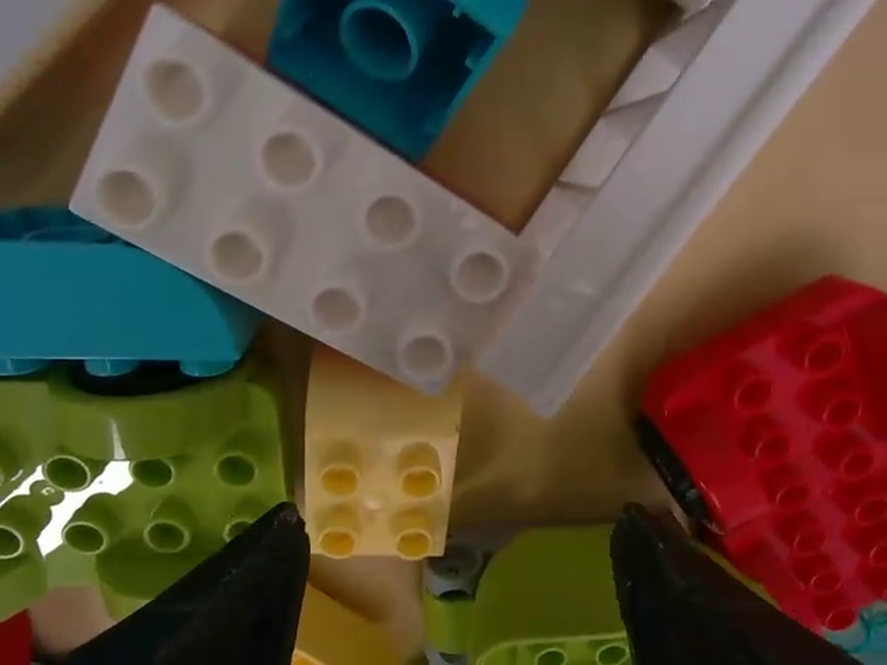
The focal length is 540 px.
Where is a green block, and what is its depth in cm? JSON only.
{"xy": [125, 491], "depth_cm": 11.1}
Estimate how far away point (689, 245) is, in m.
0.125
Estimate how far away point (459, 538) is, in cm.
14.6
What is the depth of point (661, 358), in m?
0.135
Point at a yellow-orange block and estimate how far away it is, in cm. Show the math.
Location: (380, 439)
Endpoints: (305, 450), (453, 463)
Span in pixels = sqrt((453 - 305)^2 + (463 - 450)^2) = 149 px
True span: about 3.2 cm
Depth = focal length * true span / span in pixels = 540 * 3.2 / 149 = 11.6 cm
